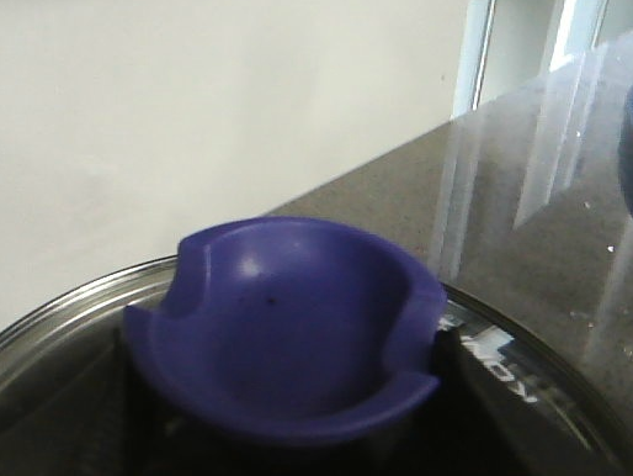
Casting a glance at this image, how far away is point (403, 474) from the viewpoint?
0.383ft

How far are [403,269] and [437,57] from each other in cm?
61.3

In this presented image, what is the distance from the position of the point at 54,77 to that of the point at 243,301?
302 mm

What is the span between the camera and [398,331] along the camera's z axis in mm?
110

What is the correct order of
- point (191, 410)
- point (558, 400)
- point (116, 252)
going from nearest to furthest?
point (191, 410) → point (558, 400) → point (116, 252)

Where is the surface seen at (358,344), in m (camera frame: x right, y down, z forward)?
(0.008, 0.020, 0.114)

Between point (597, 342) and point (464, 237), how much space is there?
0.145 meters

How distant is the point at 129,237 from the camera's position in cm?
45.6

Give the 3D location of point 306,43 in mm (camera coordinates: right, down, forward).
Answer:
(-9, -167, 513)

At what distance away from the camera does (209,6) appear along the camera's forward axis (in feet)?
1.388

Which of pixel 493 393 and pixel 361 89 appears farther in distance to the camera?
pixel 361 89

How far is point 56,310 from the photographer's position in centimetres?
17.7

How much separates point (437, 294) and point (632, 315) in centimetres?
40.9

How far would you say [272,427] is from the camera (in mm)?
89

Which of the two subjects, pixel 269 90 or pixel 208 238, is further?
pixel 269 90

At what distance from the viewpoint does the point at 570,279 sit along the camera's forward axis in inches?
19.68

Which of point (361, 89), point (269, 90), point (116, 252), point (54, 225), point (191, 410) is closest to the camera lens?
point (191, 410)

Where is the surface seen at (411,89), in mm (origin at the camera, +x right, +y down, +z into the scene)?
(106, -165, 670)

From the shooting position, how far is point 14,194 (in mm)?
373

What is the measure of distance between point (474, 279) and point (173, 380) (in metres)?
0.428

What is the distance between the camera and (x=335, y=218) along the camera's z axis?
0.558m

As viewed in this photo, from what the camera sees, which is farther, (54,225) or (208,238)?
(54,225)

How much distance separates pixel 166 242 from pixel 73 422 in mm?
418
